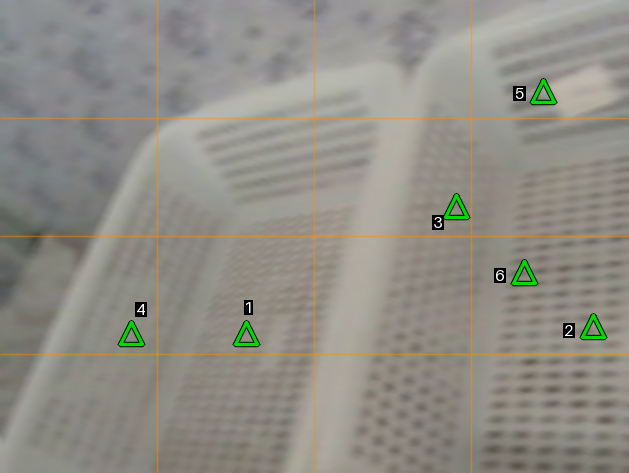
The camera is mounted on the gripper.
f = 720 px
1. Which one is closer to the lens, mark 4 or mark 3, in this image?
Mark 3
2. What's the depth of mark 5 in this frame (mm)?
495 mm
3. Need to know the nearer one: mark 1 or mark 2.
Mark 2
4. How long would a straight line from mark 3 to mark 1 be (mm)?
208 mm
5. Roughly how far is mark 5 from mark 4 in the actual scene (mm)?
361 mm
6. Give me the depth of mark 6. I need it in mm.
476 mm
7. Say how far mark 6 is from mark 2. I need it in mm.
66 mm
